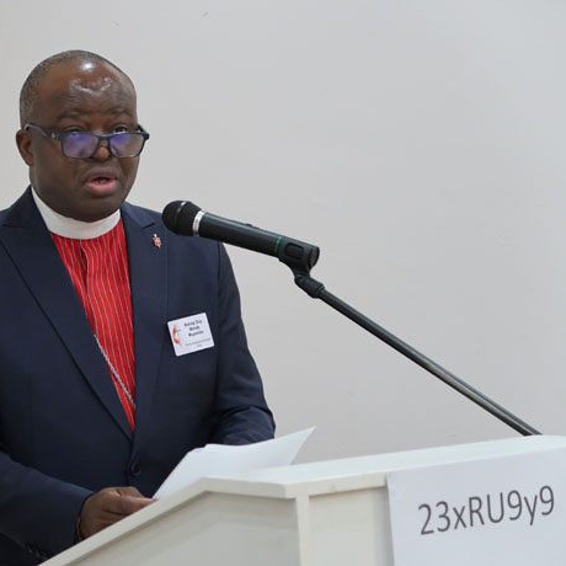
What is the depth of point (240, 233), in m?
4.186
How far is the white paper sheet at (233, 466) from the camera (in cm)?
407.6
